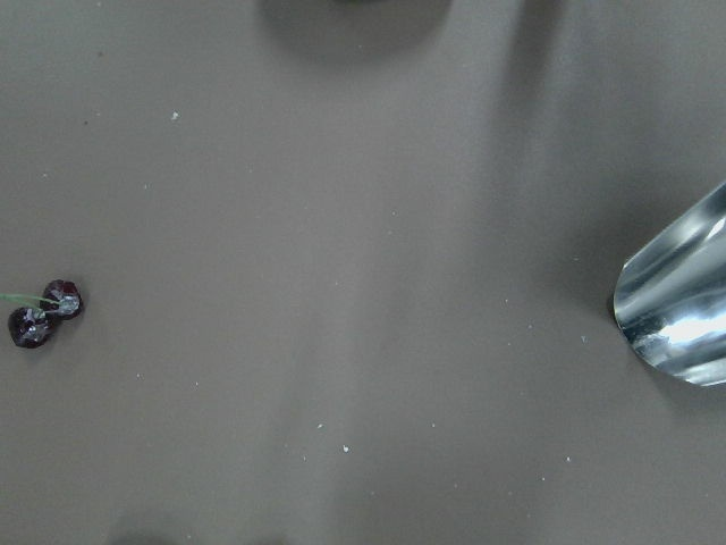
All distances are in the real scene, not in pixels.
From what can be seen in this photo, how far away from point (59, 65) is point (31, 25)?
0.050 m

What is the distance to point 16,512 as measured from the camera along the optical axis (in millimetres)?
332

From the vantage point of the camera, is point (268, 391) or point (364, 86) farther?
point (364, 86)

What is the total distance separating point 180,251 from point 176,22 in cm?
16.9

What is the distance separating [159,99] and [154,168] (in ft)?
0.167

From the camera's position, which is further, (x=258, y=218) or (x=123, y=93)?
(x=123, y=93)

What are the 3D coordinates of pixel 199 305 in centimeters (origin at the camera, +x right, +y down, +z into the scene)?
(-10.4, 2.2, 32.9)

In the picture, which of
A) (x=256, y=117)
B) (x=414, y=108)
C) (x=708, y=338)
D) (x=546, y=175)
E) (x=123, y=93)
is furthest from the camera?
(x=123, y=93)

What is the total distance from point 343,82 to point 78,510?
0.314 metres

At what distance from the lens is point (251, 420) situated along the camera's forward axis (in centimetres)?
30.9

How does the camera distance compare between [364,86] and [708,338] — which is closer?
[708,338]

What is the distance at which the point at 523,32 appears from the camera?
1.035ft

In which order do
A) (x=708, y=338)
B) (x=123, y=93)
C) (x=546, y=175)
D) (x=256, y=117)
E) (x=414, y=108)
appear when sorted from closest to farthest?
(x=708, y=338), (x=546, y=175), (x=414, y=108), (x=256, y=117), (x=123, y=93)

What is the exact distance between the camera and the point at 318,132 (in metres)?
0.333

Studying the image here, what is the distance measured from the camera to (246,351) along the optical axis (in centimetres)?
31.7

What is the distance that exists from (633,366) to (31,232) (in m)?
0.393

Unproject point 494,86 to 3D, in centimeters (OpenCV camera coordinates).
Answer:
(7.7, -11.0, 31.4)

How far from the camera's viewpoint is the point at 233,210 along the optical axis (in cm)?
33.6

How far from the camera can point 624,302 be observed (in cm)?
26.8

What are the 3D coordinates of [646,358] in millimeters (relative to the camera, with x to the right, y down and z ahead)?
(141, 44, 262)

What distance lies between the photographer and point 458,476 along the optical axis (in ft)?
0.915

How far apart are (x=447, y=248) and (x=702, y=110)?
0.514 ft

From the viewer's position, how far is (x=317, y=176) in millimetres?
328
